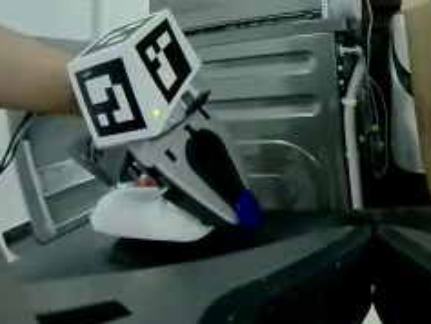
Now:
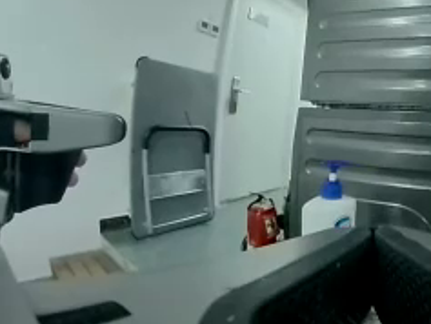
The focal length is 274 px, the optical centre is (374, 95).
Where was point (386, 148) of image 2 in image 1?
[249, 74]
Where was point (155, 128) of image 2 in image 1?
[32, 113]
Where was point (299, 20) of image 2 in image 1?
out of view
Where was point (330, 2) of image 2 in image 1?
out of view
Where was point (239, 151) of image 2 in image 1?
hidden
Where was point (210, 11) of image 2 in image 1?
out of view
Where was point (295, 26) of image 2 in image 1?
out of view
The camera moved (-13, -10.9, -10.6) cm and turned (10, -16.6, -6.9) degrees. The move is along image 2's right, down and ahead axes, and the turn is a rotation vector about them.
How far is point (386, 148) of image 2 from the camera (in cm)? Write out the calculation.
Match in image 1: (249, 74)
Lens distortion: too large to triangulate
Estimated depth: about 74.5 cm
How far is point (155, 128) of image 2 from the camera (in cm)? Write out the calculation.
Match in image 1: (32, 113)
Lens distortion: too large to triangulate
Estimated depth: about 141.5 cm
